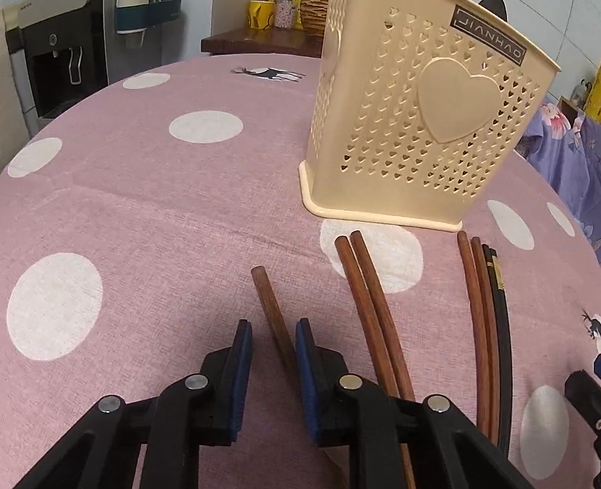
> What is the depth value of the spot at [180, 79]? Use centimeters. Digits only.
32.4
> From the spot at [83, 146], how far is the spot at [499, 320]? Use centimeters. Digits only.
36.2
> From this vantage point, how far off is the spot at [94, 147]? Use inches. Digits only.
7.9
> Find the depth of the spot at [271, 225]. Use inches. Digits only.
6.8
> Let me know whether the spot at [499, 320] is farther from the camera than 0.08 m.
Yes
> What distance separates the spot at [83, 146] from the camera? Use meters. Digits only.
0.200
